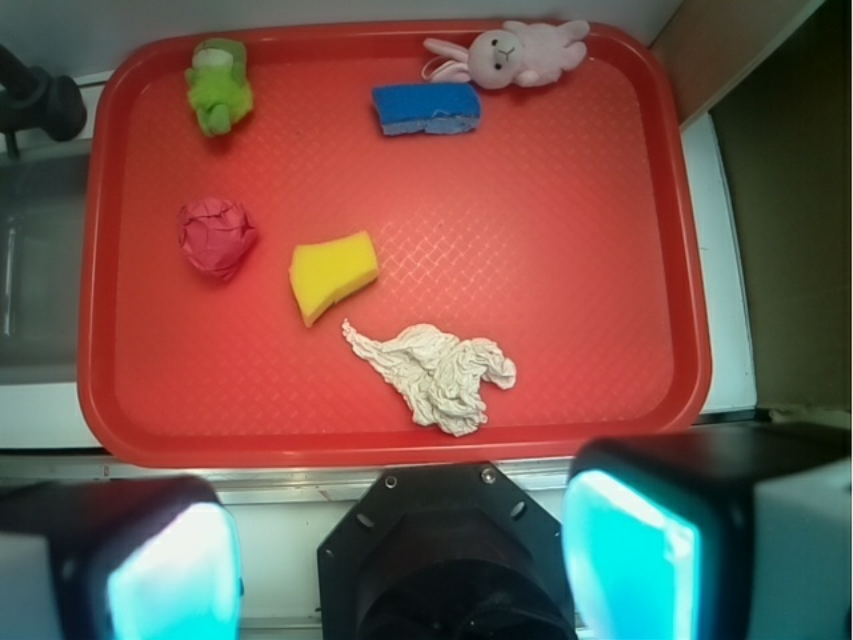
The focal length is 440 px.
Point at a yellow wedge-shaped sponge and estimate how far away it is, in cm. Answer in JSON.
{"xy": [331, 275], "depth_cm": 26.3}
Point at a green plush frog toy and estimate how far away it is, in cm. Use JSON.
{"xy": [220, 88], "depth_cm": 27.7}
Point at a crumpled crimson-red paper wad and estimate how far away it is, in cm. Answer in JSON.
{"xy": [217, 236], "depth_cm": 25.8}
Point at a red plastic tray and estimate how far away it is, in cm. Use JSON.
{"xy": [600, 240], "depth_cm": 29.8}
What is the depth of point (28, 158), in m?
0.305
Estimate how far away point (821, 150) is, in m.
0.233
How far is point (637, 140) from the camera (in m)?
0.308
